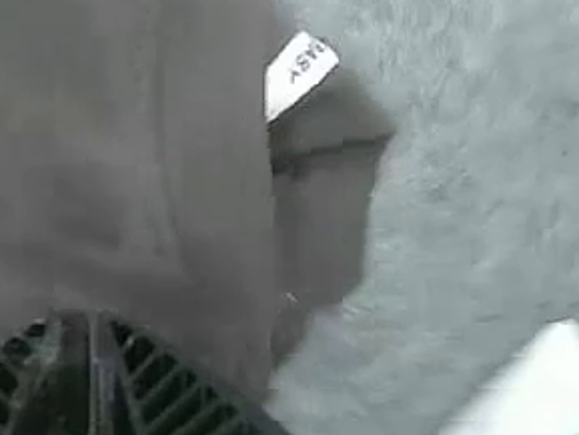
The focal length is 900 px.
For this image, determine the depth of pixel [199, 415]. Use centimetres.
10.9 centimetres
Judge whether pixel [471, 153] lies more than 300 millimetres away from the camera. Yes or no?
no
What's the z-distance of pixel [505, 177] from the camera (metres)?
0.227 metres
